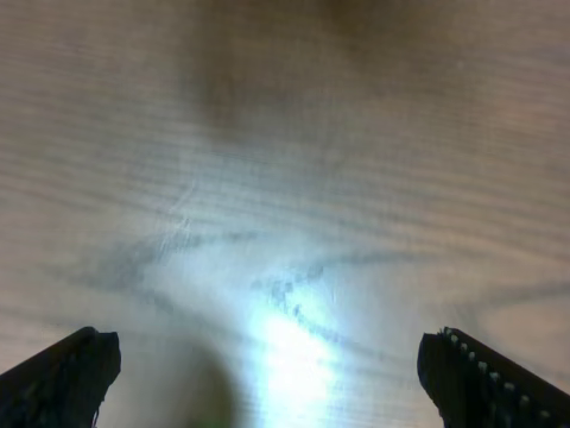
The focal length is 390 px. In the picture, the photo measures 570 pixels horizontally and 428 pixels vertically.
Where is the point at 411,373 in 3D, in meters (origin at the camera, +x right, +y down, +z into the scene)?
(0.078, 0.099, 0.242)

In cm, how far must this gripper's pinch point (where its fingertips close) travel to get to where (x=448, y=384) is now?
4.4

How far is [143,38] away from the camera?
0.593 ft

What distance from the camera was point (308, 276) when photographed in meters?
0.220

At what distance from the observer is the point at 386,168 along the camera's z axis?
0.204 m

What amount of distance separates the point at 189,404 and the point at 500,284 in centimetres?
20.3

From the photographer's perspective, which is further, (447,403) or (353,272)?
(353,272)

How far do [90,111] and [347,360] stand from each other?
202 mm

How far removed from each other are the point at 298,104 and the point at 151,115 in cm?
7.4

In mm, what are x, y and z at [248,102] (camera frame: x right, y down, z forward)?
(-18, -55, 191)

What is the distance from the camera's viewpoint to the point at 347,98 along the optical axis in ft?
0.632

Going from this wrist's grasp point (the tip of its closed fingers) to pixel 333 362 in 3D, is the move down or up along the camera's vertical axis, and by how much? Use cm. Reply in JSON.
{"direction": "down", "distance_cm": 5.7}

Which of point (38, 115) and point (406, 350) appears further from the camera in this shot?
point (406, 350)

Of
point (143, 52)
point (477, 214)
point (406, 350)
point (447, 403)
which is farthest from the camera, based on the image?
point (406, 350)

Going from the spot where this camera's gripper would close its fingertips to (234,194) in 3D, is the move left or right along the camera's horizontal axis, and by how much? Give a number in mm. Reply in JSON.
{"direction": "left", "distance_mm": 23}

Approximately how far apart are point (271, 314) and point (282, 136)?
10.3 cm

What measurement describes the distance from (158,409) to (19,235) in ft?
0.445

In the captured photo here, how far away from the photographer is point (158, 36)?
0.593 feet

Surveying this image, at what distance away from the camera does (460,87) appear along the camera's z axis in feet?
0.635

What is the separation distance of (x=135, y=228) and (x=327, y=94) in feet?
0.404

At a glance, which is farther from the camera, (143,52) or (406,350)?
(406,350)

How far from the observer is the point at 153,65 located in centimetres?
18.4

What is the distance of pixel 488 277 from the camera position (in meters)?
0.224

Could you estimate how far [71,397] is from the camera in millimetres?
80

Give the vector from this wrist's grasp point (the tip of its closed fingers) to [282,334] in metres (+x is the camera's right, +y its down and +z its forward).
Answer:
(0.002, 0.038, 0.135)

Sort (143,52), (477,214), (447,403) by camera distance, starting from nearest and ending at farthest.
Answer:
1. (447,403)
2. (143,52)
3. (477,214)

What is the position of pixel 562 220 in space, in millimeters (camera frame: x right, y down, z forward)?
(152, 4, 216)
